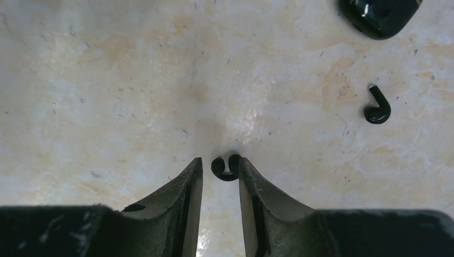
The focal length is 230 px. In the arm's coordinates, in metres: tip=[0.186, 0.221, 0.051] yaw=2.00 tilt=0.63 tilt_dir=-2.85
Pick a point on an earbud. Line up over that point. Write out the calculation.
Earbud: at (377, 114)
Going straight down, the gripper lands at: (217, 143)
Error right in the image ≈ 0.129 m
Error up in the image ≈ 0.024 m
Image right, in the arm's axes = (cos(yaw), sin(yaw)) = (cos(2.00), sin(2.00)) = (-0.416, 0.909)
Image up, in the arm's axes = (-sin(yaw), cos(yaw)) = (-0.909, -0.416)
Move = error right × image right + error up × image up = 0.129 × (-0.416, 0.909) + 0.024 × (-0.909, -0.416) = (-0.075, 0.107) m
Goal = tip + move = (0.186, 0.221) + (-0.075, 0.107) = (0.111, 0.328) m
Length of the move = √((-0.075)² + 0.107²) = 0.131 m
Lined up already (within 0.02 m)? 0.131 ≥ 0.02, so no
